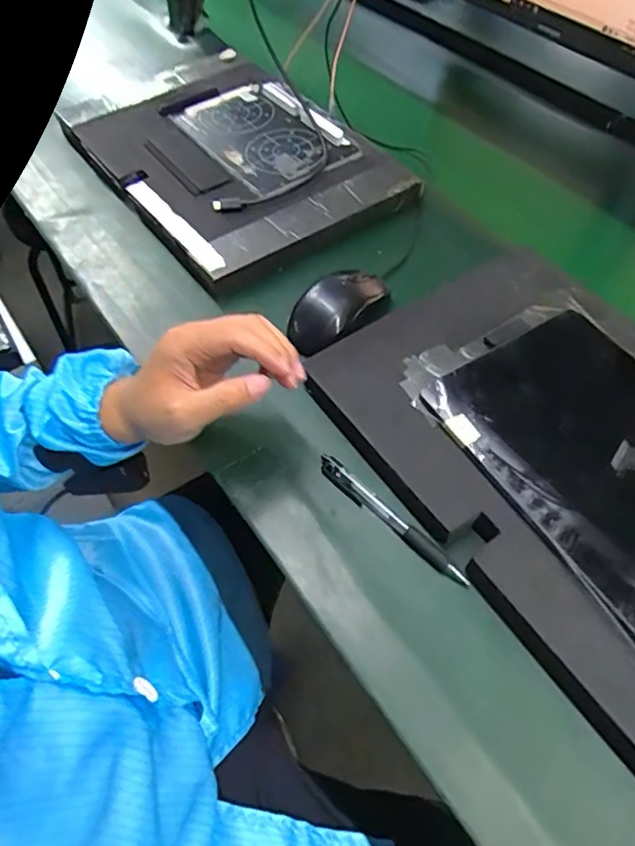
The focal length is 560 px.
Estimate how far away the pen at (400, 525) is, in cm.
41.2
